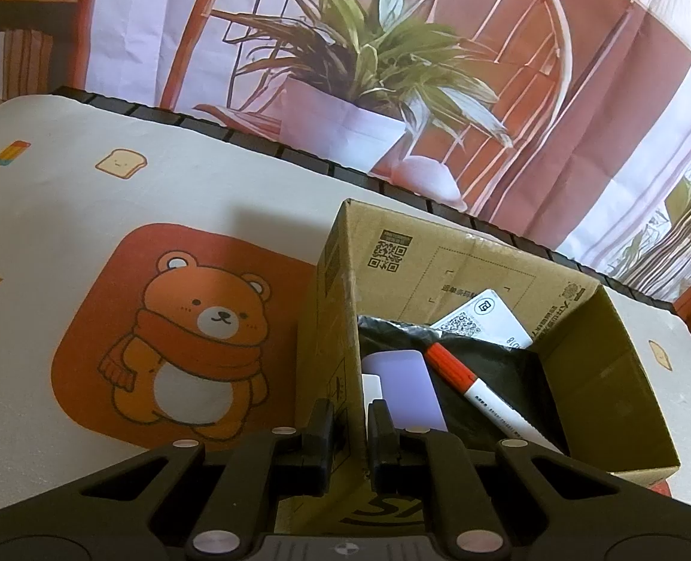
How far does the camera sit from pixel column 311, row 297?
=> around 0.268 m
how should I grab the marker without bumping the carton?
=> Come in from above and pinch it across the middle of its barrel, keeping the jaws clear of the carton walls.
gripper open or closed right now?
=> Slightly open
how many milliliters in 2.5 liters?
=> 2500 mL
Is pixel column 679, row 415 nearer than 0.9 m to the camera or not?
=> yep
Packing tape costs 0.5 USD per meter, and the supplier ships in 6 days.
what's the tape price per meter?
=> 0.5 USD
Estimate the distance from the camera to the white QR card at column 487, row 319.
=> around 0.319 m
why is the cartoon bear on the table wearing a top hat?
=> It isn't wearing a top hat; it has a scarf around its neck.
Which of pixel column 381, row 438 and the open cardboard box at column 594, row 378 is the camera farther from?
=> the open cardboard box at column 594, row 378
